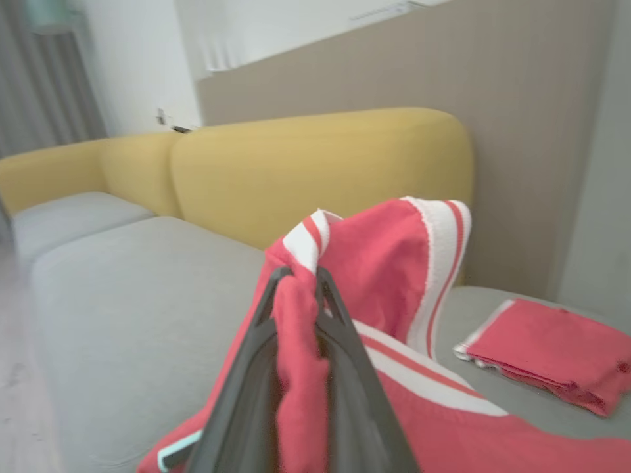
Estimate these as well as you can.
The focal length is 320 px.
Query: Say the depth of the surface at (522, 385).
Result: 38.6 cm
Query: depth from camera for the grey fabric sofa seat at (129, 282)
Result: 77.8 cm
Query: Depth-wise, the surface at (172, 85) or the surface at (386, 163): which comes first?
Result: The surface at (386, 163)
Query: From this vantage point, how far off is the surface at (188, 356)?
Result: 51.9 cm
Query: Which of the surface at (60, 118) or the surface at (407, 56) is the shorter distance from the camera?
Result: The surface at (407, 56)
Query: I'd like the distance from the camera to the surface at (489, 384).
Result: 39.1 cm
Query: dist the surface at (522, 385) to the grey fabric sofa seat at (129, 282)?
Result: 82.2 cm
